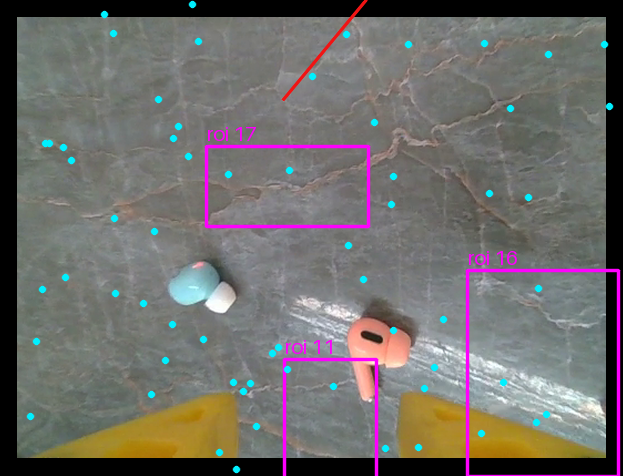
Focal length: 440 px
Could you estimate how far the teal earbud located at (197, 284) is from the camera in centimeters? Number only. 16.7
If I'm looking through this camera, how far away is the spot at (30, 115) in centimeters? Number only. 20.4
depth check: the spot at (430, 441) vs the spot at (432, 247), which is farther spot at (432, 247)
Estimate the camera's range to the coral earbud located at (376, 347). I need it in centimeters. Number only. 14.2
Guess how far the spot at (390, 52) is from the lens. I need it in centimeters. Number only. 13.3
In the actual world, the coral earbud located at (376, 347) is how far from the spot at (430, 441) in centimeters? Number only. 7.3
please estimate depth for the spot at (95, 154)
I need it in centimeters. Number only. 19.2
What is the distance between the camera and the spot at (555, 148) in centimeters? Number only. 12.1
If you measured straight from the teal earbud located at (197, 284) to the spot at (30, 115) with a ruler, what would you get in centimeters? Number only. 12.1
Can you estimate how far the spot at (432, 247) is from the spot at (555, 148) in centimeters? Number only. 4.5
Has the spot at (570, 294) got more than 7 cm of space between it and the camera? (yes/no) yes
